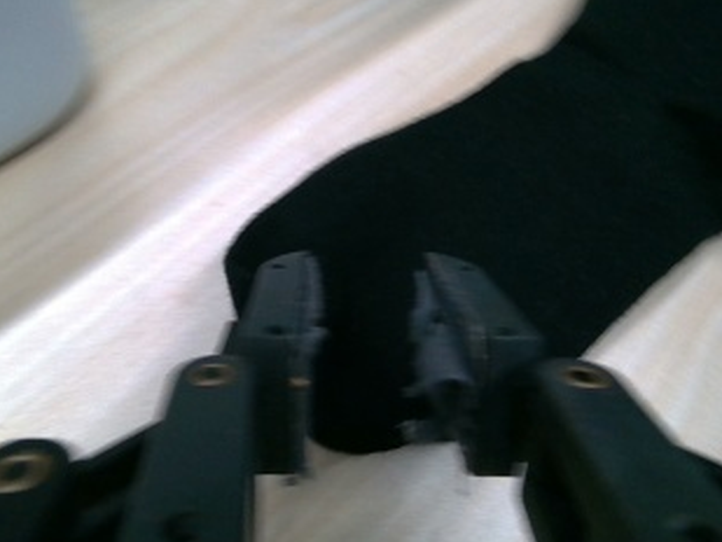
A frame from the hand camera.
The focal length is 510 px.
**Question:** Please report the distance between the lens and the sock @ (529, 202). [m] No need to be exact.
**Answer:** Approximately 0.15 m.

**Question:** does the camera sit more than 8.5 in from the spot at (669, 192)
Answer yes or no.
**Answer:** No.

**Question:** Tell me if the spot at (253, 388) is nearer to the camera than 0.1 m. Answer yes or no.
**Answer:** Yes.

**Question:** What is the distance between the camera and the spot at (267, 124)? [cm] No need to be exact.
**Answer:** 16 cm or so.

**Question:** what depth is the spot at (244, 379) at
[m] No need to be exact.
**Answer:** 0.07 m or so.

